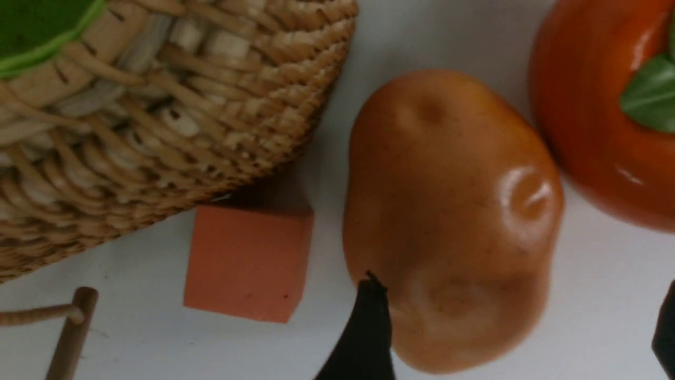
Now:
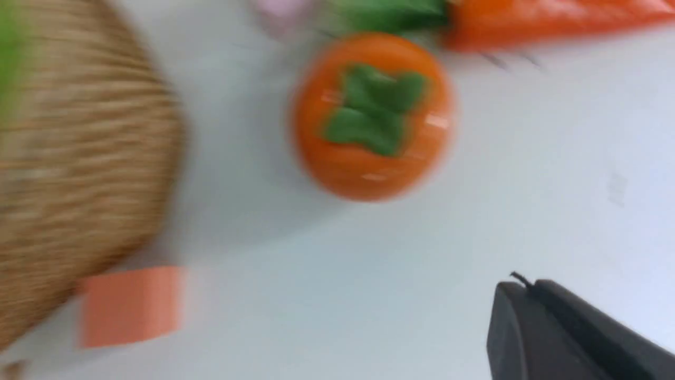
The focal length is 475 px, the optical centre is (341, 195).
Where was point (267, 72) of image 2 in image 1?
out of view
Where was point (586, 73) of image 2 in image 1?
out of view
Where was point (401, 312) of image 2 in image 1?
[557, 350]
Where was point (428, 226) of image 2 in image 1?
[630, 237]
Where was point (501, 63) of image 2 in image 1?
out of view
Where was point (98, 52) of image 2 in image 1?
out of view
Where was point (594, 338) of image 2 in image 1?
on the gripper
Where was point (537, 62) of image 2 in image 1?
out of view
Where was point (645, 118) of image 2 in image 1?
out of view
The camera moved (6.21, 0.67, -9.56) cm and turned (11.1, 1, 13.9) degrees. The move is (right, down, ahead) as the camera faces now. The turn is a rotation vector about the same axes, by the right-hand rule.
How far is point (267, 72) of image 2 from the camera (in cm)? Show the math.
In image 1: out of view, so can't triangulate
Depth: about 30.0 cm
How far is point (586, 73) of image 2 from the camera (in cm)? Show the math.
In image 1: out of view, so can't triangulate
Depth: about 29.5 cm
